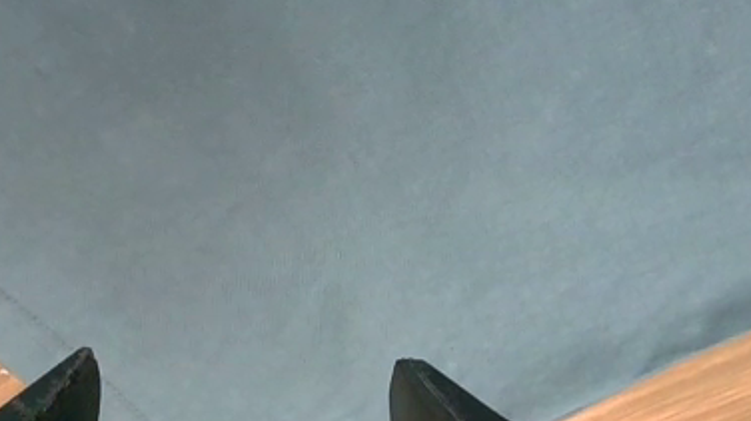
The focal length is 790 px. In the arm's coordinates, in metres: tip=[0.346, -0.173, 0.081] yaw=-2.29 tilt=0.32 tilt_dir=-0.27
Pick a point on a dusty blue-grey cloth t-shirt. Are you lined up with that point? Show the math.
Dusty blue-grey cloth t-shirt: at (262, 96)
Going straight down, the gripper lands at: (289, 201)
Offset right in the image ≈ -0.007 m
Offset up in the image ≈ 0.028 m
Image right, in the arm's axes = (cos(yaw), sin(yaw)) = (cos(-2.29), sin(-2.29)) = (-0.659, -0.752)
Image up, in the arm's axes = (-sin(yaw), cos(yaw)) = (0.752, -0.659)
Move = offset right × image right + offset up × image up = -0.007 × (-0.659, -0.752) + 0.028 × (0.752, -0.659) = (0.026, -0.013) m
Goal = tip + move = (0.346, -0.173) + (0.026, -0.013) = (0.372, -0.186) m
Length of the move = √(0.026² + (-0.013)²) = 0.029 m
Lined up (within 0.02 m)? 0.029 ≥ 0.02, so no
